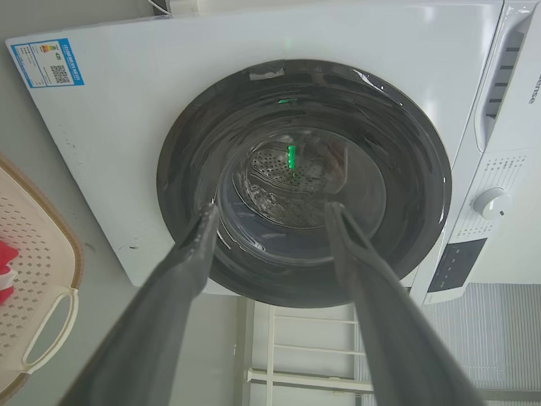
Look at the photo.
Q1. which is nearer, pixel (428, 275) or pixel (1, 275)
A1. Pixel (1, 275) is in front.

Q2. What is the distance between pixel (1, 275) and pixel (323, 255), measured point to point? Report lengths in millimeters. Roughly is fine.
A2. 542 millimetres or so.

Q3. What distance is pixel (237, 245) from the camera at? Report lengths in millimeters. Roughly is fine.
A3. 578 millimetres or so.

